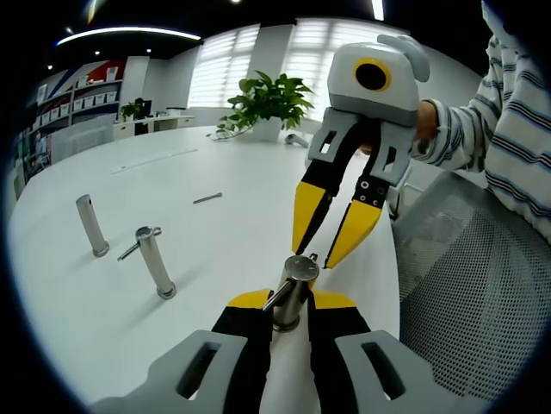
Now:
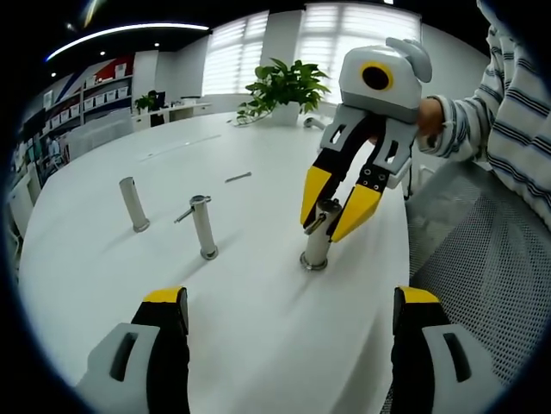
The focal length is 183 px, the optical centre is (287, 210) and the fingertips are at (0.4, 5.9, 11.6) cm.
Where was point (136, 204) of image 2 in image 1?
[94, 225]
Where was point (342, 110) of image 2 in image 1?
[331, 115]
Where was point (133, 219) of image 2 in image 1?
[91, 242]
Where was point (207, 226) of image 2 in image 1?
[158, 262]
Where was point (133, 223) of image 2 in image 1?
[92, 247]
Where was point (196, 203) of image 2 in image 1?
[142, 237]
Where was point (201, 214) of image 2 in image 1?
[151, 249]
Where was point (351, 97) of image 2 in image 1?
[342, 99]
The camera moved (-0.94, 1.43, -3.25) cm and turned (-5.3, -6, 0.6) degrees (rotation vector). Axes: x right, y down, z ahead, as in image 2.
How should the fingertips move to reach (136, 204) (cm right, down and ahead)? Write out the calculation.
Same point in image 1: (94, 225)
Lens distortion: too large to triangulate
Estimated depth ≈ 15.8 cm
Right of the camera ≈ -17.5 cm
Down from the camera ≈ -0.7 cm
From the fingertips = (right, down, depth) − fingertips = (-17.5, -0.7, 15.8) − (0.4, 5.9, 11.6) = (-17.9, -6.6, 4.2) cm
If I closed now, would that point be between the fingertips? no
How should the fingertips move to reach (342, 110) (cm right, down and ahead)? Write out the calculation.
Same point in image 1: (331, 115)
Lens distortion: too large to triangulate
Estimated depth ≈ 15.7 cm
Right of the camera ≈ 5.5 cm
Down from the camera ≈ -10.0 cm
From the fingertips = (right, down, depth) − fingertips = (5.5, -10.0, 15.7) − (0.4, 5.9, 11.6) = (5.1, -15.9, 4.1) cm
If I closed now, would that point be between the fingertips? no
